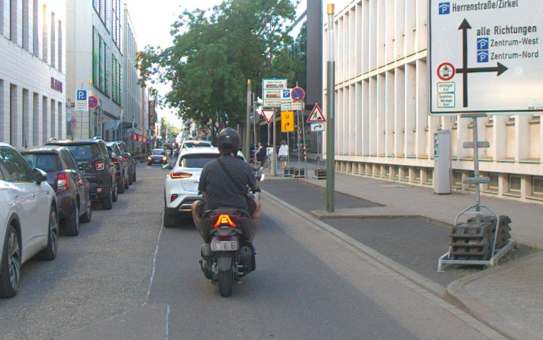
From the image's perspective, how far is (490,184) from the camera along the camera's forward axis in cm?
2116

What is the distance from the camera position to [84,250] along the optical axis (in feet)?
39.4

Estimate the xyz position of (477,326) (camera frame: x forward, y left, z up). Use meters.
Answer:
(7.41, -1.84, -1.33)

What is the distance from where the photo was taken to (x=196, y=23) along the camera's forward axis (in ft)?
191

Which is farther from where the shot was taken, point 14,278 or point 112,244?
point 112,244

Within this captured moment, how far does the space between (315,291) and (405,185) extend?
60.1ft

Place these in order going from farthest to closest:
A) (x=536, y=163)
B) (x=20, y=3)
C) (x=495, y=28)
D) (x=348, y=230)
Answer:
(x=20, y=3) → (x=536, y=163) → (x=348, y=230) → (x=495, y=28)

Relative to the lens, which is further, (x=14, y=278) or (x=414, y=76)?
(x=414, y=76)

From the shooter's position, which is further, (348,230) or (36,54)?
(36,54)

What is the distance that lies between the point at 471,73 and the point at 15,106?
23.1 metres

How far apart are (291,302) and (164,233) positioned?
21.0 feet

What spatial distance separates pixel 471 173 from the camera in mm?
22412

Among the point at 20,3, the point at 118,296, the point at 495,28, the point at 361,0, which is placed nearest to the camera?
the point at 118,296

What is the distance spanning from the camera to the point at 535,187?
18339mm

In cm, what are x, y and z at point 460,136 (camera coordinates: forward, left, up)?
(2246, -514, 87)

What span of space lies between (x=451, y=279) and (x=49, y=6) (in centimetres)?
3207

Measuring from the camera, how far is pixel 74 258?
448 inches

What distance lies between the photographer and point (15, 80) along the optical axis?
3000cm

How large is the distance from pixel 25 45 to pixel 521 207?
2246cm

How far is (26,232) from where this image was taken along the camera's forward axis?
9.08m

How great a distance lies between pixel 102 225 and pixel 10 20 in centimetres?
1593

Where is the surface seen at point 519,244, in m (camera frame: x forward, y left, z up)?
(12.07, -3.61, -1.04)

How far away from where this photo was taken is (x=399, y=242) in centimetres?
1322
